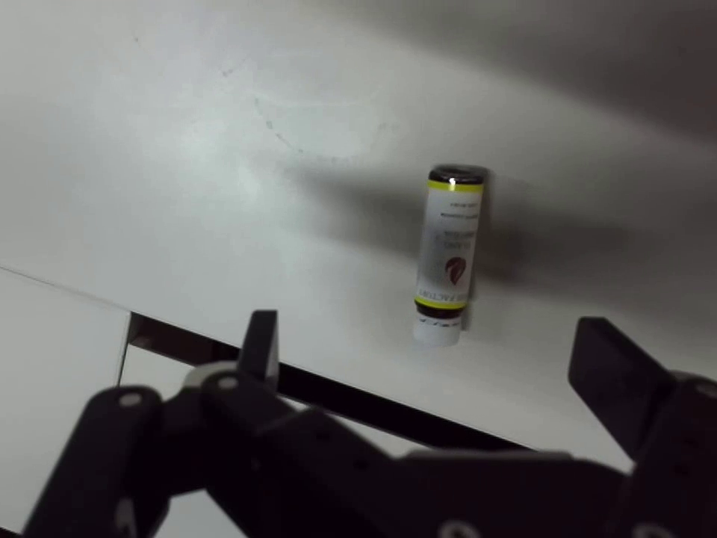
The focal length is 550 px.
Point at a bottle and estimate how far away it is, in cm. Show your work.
Pixel: (450, 238)
Edges: (419, 252), (476, 258)
Apparent span = √((476 - 419)² + (258 - 252)²) = 57 px
Physical span ≈ 2.5 cm
Distance from the camera = focal length · physical span / apparent span = 550 · 2.5 / 57 = 24.1 cm
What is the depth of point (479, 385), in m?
0.28
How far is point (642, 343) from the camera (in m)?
0.26
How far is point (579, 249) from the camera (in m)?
0.25
